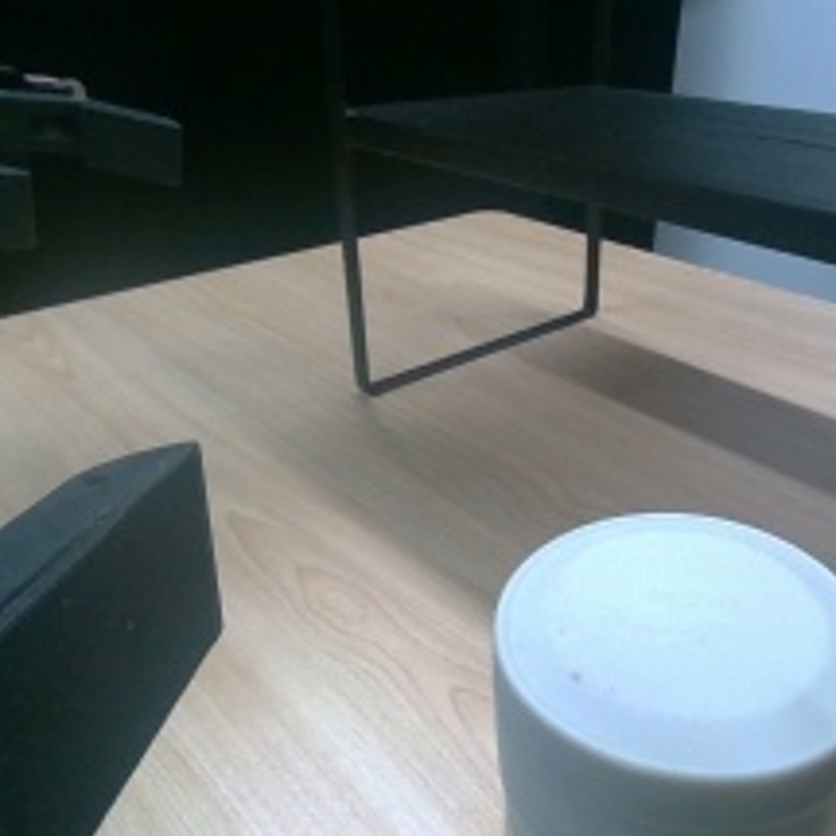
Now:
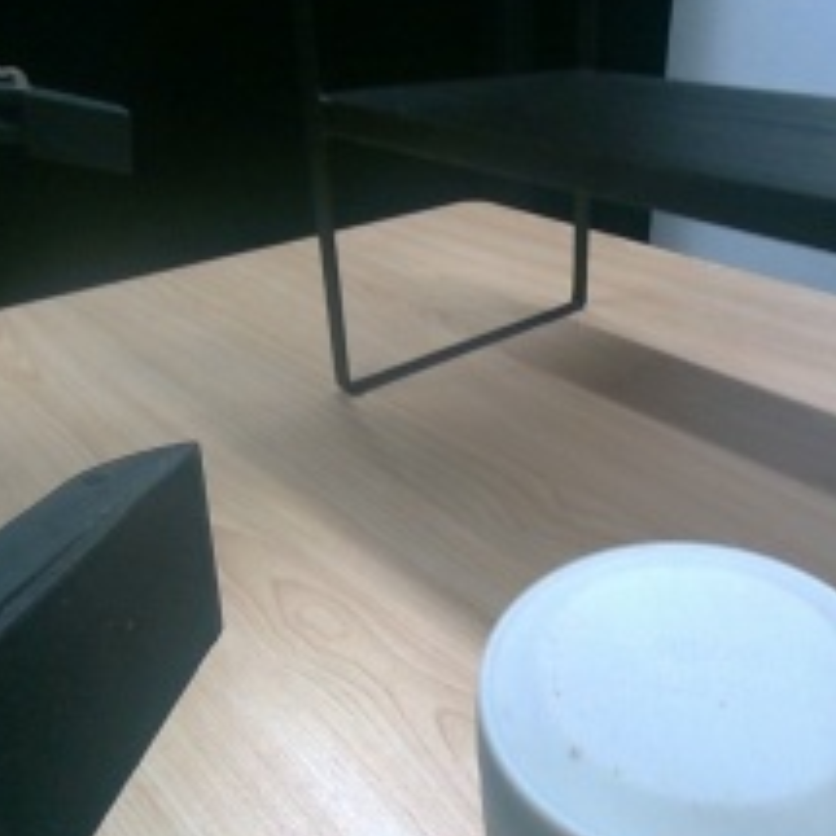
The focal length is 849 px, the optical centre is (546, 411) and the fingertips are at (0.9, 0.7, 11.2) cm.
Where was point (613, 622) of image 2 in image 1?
[610, 576]
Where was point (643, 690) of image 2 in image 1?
[635, 629]
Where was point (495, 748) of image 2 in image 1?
[509, 674]
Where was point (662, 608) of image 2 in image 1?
[652, 564]
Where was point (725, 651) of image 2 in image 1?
[706, 599]
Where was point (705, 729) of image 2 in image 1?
[687, 660]
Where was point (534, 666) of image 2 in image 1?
[542, 610]
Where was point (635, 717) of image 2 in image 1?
[627, 649]
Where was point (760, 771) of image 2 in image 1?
[732, 693]
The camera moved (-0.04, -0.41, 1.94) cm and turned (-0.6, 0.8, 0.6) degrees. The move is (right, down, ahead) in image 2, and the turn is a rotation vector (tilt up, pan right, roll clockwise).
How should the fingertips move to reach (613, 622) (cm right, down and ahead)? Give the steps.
Match in image 1: (610, 576)
Lens distortion: small
Without the rotation = (610, 576) rotated by (0.6, -0.8, -0.6) degrees = (600, 566)
Shift in y = 566 − 622 = -56 px
Pixels from centre = 566 − 411 = 155 px
Depth = (focal length × move down − pixels from centre × move ahead) ÷ shift = (849 × (-0.41) − 155 × 1.94) ÷ (-56) = (-348.09 − 300.7) ÷ (-56) = -648.79 ÷ (-56) = 11.6 cm
Right of the camera = (x − centre x) × depth ÷ focal length = (613 − 546) × 11.6 ÷ 849 = 0.9 cm
Down from the camera = (y − centre y) × depth ÷ focal length = (622 − 411) × 11.6 ÷ 849 = 2.9 cm
From the fingertips = (right, down, depth) − fingertips = (0.9, 2.9, 11.6) − (0.9, 0.7, 11.2) = (0.0, 2.2, 0.4) cm
Between the fingers? no
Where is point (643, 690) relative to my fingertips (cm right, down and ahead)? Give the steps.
Match in image 1: (635, 629)
Lens distortion: small
Without the rotation = (635, 629) rotated by (0.6, -0.8, -0.6) degrees = (625, 618)
Shift in y = 618 − 690 = -72 px
Pixels from centre = 618 − 411 = 207 px
Depth = (focal length × move down − pixels from centre × move ahead) ÷ shift = (849 × (-0.41) − 207 × 1.94) ÷ (-72) = (-348.09 − 401.58) ÷ (-72) = -749.67 ÷ (-72) = 10.4 cm
Right of the camera = (x − centre x) × depth ÷ focal length = (643 − 546) × 10.4 ÷ 849 = 1.2 cm
Down from the camera = (y − centre y) × depth ÷ focal length = (690 − 411) × 10.4 ÷ 849 = 3.4 cm
From the fingertips = (right, down, depth) − fingertips = (1.2, 3.4, 10.4) − (0.9, 0.7, 11.2) = (0.3, 2.7, -0.8) cm
Between the fingers? no
